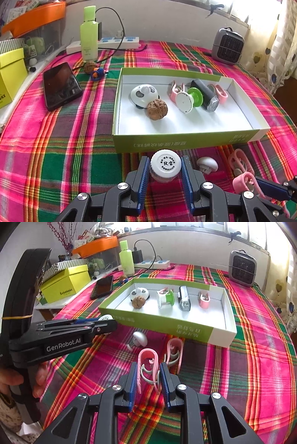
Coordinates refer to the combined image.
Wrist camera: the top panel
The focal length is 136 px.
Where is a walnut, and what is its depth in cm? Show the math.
Location: (157, 110)
Endpoints: (147, 114), (166, 104)
Size in the image = √((166 − 147)² + (114 − 104)²) = 21 px
True size ≈ 3.0 cm
Distance from the camera = focal length × true size ÷ size in the image = 136 × 3.0 ÷ 21 = 19.4 cm
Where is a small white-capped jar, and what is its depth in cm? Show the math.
Location: (165, 164)
Endpoints: (165, 182), (167, 149)
Size in the image = √((167 − 165)² + (182 − 149)²) = 33 px
True size ≈ 2.8 cm
Distance from the camera = focal length × true size ÷ size in the image = 136 × 2.8 ÷ 33 = 11.5 cm
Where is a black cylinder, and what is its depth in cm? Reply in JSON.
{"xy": [205, 97], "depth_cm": 21.7}
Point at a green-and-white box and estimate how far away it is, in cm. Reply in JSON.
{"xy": [186, 140], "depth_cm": 15.0}
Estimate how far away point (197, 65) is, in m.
0.358
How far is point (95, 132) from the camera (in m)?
0.163
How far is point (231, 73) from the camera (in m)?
0.382
